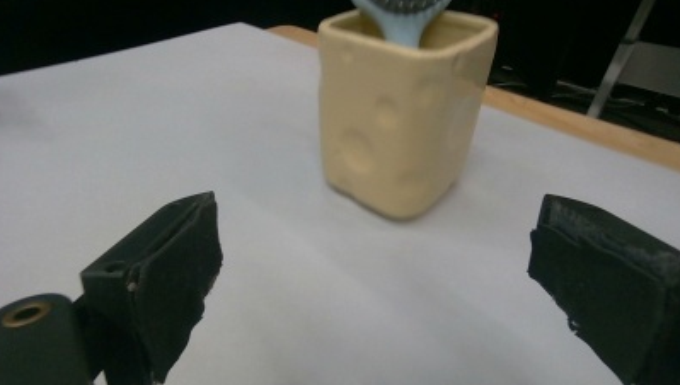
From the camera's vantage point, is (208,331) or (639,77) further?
(639,77)

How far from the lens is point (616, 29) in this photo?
1.54 m

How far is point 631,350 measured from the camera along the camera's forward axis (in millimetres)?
66

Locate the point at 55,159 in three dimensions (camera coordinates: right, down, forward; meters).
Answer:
(-0.229, -0.027, 0.294)

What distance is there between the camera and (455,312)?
191mm

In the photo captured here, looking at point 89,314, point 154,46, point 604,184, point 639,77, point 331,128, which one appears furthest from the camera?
point 639,77

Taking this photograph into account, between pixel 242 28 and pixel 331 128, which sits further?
pixel 242 28

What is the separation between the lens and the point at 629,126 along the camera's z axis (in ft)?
5.30

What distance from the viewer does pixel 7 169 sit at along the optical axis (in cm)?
28.3

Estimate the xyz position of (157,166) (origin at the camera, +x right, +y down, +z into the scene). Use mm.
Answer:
(-143, -21, 289)

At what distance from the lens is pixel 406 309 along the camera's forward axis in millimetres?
192

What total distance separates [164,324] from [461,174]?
0.832 feet

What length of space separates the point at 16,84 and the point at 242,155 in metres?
0.31

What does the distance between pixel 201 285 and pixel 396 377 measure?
0.12m

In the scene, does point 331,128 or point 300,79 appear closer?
point 331,128

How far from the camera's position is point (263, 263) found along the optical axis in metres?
0.21

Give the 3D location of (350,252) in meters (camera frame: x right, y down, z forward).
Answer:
(0.006, 0.036, 0.221)

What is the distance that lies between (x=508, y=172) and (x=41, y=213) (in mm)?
334

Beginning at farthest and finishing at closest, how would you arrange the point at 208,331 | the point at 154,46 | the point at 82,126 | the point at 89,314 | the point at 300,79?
1. the point at 154,46
2. the point at 300,79
3. the point at 82,126
4. the point at 208,331
5. the point at 89,314

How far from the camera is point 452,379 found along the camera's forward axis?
164 millimetres

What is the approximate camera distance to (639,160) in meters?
0.30

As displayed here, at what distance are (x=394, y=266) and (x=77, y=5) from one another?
101.8 cm

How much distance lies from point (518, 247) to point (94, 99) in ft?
1.36
